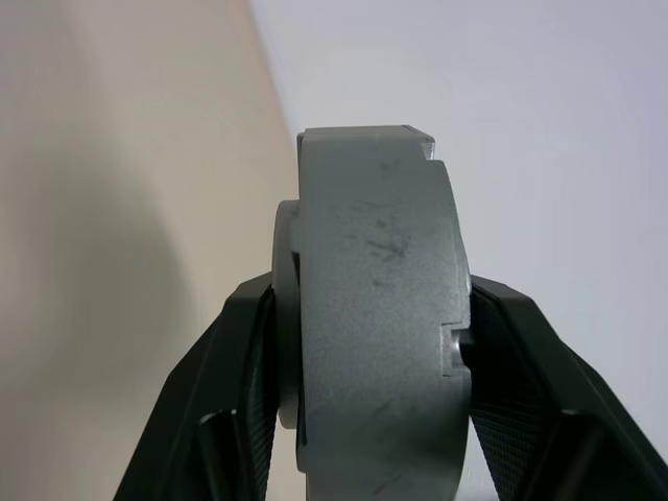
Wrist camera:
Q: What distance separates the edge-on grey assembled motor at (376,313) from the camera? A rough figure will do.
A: 69 millimeters
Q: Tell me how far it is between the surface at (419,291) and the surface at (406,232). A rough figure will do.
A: 11 millimeters
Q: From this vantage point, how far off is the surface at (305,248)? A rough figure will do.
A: 71 millimeters
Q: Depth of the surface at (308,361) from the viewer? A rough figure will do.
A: 66 millimeters
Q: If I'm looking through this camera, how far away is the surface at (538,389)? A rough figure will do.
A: 60 millimeters
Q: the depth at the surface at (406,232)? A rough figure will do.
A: 74 millimeters
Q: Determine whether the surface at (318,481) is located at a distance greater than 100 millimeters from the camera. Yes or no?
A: No
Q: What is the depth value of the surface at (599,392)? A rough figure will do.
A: 61 millimeters
